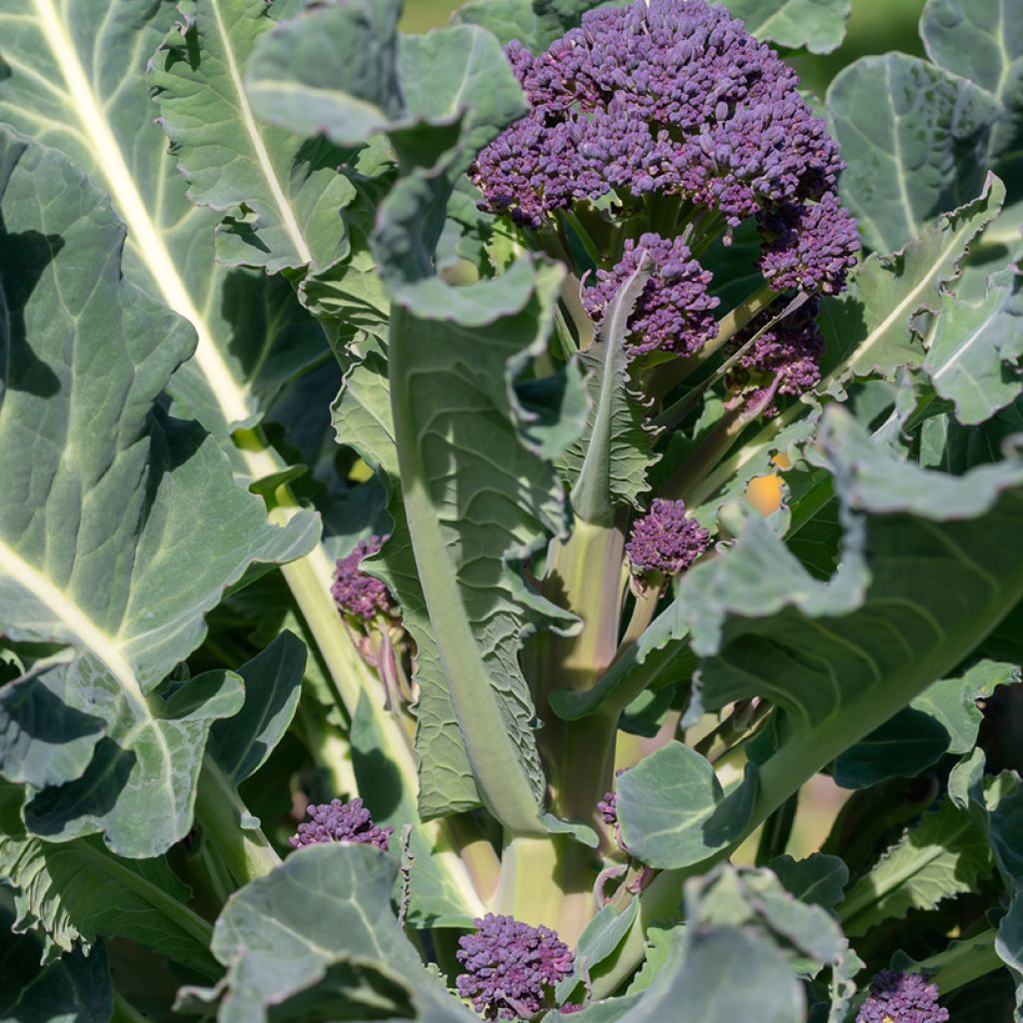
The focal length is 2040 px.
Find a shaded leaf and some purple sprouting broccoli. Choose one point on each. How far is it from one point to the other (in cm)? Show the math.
Shaded leaf: at (920, 870), depth ~ 71.9 cm
Purple sprouting broccoli: at (659, 298), depth ~ 63.2 cm
Difference across the image ~ 21.6 cm
Depth difference = 71.9 - 63.2 = 8.7 cm
Total distance = sqrt(difference across the image**2 + depth difference**2) = sqrt(21.6**2 + 8.7**2) = 23.3 cm
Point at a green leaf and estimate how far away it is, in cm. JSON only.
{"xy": [483, 516], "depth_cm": 58.8}
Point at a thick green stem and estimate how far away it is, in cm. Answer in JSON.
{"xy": [230, 828], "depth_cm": 65.6}
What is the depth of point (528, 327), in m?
0.526
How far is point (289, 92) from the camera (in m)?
0.497
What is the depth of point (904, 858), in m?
0.722
